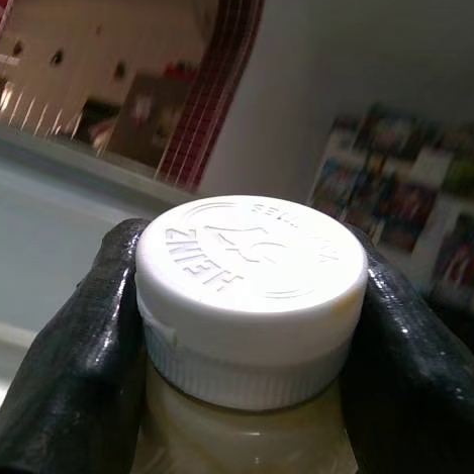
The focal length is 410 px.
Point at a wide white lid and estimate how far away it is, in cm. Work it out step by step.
Location: (252, 281)
Edges: (138, 302), (361, 302)
Size in the image = 361 - 138 = 223 px
Actual size ≈ 3.3 cm
Distance = focal length · actual size / size in the image = 410 · 3.3 / 223 = 6.1 cm
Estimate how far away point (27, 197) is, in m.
0.295
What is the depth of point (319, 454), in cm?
6.6
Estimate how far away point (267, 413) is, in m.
0.060
